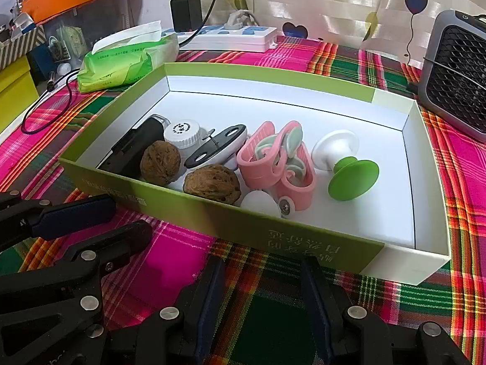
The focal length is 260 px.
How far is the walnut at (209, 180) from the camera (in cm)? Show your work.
True size ~ 2.9 cm
Edges: (187, 175), (239, 188)
Size in the image = sqrt((239 - 187)**2 + (188 - 175)**2) = 54 px
Distance = focal length * true size / size in the image = 260 * 2.9 / 54 = 14.0 cm
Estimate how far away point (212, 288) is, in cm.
9.3
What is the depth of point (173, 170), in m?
0.156
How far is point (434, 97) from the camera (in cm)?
22.1
